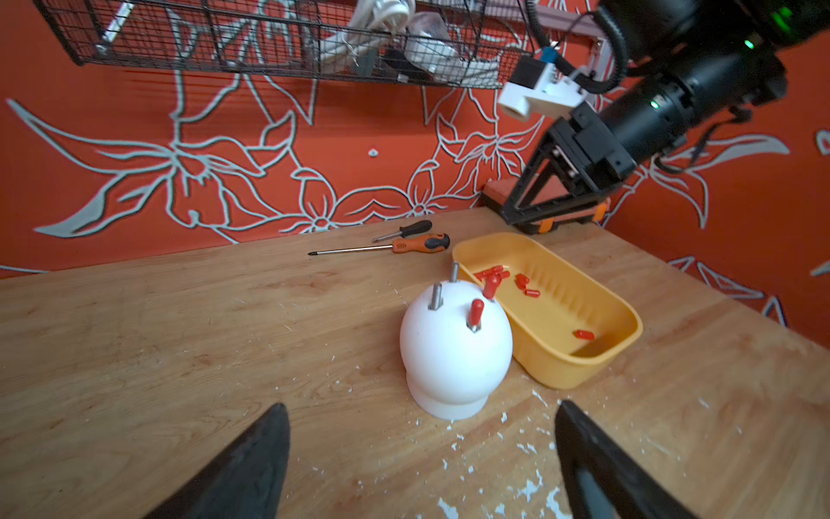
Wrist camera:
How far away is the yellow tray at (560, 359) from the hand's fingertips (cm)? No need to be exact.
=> 27 cm
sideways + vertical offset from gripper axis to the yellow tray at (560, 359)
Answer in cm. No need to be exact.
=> right: 15 cm, down: 15 cm
